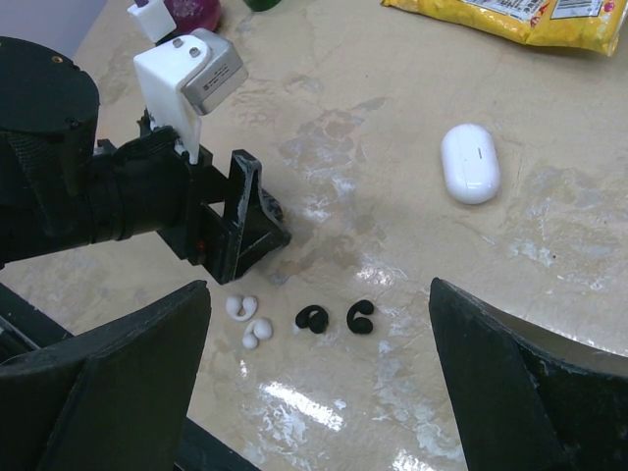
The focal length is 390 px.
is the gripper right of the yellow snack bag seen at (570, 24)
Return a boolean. False
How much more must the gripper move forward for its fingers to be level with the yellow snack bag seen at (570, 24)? Estimated 21.9 cm.
